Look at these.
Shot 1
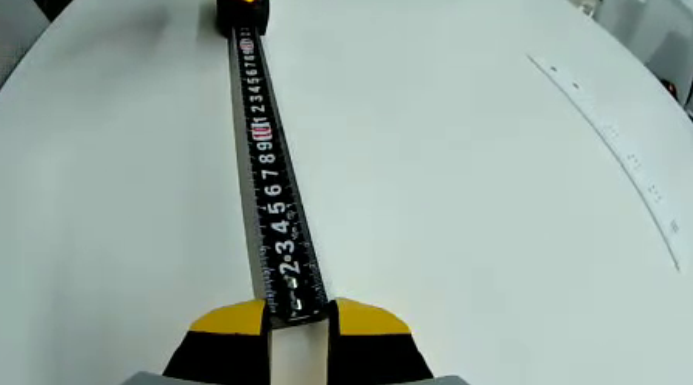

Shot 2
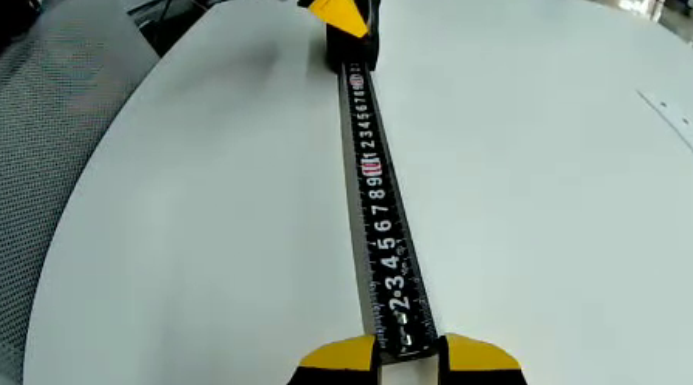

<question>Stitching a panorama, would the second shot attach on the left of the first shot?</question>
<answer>yes</answer>
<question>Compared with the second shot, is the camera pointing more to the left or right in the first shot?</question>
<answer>right</answer>
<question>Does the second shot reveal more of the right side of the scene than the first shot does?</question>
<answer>no</answer>
